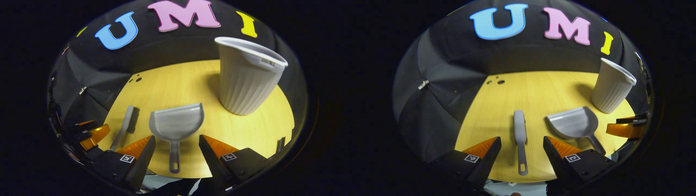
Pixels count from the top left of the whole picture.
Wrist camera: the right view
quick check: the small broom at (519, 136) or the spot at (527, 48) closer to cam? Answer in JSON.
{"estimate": "small broom at (519, 136)"}
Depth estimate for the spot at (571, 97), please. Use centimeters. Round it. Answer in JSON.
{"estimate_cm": 39}
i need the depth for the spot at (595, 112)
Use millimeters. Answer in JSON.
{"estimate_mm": 301}
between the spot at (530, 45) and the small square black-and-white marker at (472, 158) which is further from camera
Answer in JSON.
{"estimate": "spot at (530, 45)"}
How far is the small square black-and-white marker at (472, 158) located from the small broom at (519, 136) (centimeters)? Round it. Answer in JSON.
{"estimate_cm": 17}
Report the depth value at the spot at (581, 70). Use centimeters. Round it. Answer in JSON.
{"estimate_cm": 58}
